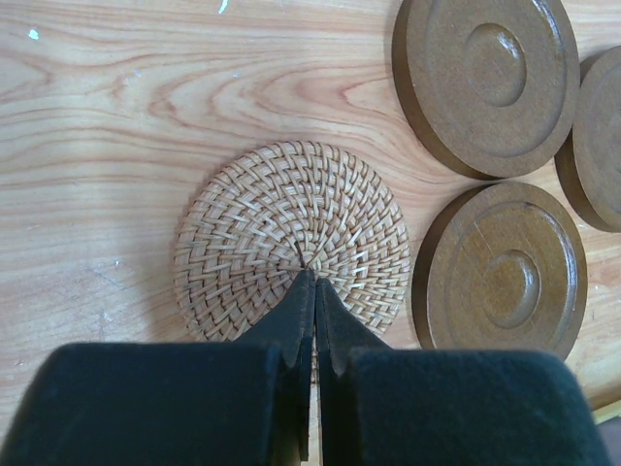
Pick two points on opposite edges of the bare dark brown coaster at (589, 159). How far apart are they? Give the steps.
True size ~ 8.3 cm
Edge pixels: (588, 71), (588, 221)
Size in pixels = 221 - 71 = 150 px
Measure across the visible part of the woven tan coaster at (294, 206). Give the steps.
True size ~ 9.5 cm
Edge pixels: (176, 244), (407, 235)
Size in pixels = sqrt((407 - 176)**2 + (244 - 235)**2) = 231 px
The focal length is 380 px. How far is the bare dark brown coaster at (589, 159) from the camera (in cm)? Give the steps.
Depth = focal length * true size / size in pixels = 380 * 8.3 / 150 = 21.0 cm
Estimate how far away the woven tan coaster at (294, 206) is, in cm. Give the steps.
Depth = focal length * true size / size in pixels = 380 * 9.5 / 231 = 15.6 cm
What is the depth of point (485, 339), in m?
0.185
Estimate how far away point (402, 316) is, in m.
0.176
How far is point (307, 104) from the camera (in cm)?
15.6
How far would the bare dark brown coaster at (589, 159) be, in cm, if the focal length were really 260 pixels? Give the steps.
Depth = focal length * true size / size in pixels = 260 * 8.3 / 150 = 14.4 cm
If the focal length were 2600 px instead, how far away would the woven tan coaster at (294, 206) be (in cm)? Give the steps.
Depth = focal length * true size / size in pixels = 2600 * 9.5 / 231 = 106.9 cm
